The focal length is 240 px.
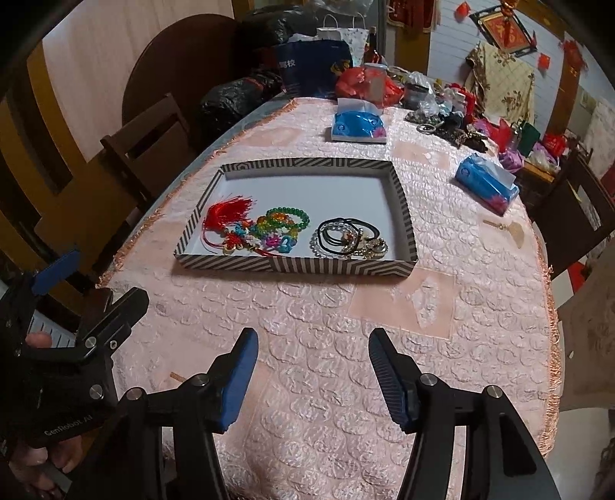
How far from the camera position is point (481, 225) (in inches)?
13.29

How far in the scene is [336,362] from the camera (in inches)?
9.65

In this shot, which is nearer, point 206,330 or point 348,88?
point 206,330

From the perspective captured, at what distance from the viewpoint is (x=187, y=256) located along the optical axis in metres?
0.299

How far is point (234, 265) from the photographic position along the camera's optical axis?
0.305 metres

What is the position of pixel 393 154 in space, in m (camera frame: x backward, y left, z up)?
(-0.462, -0.189, 0.267)

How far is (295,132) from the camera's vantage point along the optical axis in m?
0.546

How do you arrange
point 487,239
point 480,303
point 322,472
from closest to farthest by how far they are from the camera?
point 322,472, point 480,303, point 487,239

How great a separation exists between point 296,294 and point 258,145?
0.421 meters

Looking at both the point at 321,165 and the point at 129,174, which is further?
the point at 129,174

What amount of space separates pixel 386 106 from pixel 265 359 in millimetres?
831

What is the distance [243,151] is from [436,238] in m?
0.469

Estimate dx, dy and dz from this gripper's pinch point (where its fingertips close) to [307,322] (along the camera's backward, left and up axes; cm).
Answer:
(-14.5, 0.3, -2.2)

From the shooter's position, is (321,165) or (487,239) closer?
(487,239)

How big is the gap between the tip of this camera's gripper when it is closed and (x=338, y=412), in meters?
0.142

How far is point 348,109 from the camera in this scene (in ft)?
1.523

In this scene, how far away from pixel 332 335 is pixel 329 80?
905mm

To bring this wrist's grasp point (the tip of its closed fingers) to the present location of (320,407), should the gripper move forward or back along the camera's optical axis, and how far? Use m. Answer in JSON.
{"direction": "forward", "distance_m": 0.091}

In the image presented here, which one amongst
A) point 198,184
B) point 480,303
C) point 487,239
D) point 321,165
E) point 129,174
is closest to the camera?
point 480,303

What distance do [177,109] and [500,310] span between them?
1.183m

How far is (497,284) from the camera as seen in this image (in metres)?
0.274

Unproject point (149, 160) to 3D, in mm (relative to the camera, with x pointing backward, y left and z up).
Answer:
(-657, 589, 417)

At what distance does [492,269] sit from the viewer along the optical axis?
0.290 m

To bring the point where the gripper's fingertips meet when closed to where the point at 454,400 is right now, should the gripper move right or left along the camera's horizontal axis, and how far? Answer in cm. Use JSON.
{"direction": "right", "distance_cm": 4.9}

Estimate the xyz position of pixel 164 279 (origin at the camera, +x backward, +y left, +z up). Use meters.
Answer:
(-0.322, 0.226, -0.010)

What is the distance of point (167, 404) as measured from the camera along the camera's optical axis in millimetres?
64

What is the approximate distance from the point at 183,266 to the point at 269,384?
0.726ft
